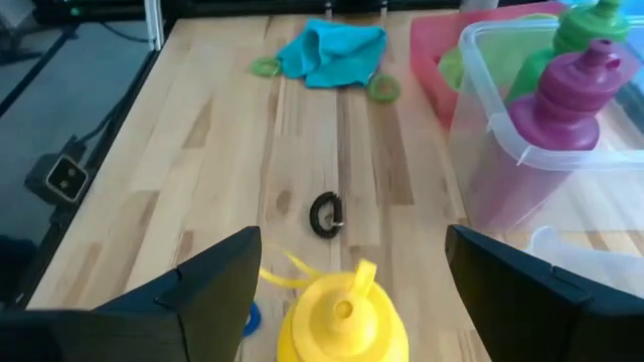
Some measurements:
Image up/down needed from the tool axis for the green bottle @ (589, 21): up
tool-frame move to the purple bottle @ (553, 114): right 0.156 metres, then up 0.019 metres, then forward 0.147 metres
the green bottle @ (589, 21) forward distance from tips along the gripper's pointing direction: 0.194 metres
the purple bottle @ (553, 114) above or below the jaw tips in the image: above
